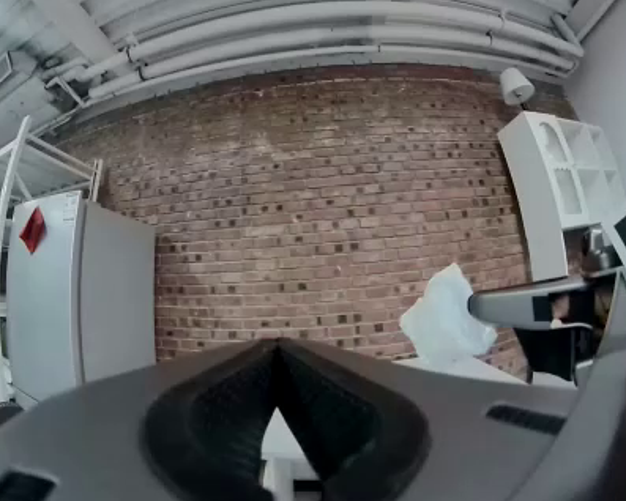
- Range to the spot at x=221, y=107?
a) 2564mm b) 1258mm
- b
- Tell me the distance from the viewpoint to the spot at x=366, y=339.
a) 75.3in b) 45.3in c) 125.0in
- b
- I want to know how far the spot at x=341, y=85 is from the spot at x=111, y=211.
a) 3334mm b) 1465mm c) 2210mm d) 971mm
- b
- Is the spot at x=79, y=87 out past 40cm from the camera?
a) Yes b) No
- a
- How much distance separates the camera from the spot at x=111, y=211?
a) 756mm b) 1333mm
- a
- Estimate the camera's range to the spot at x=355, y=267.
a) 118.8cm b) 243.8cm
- a
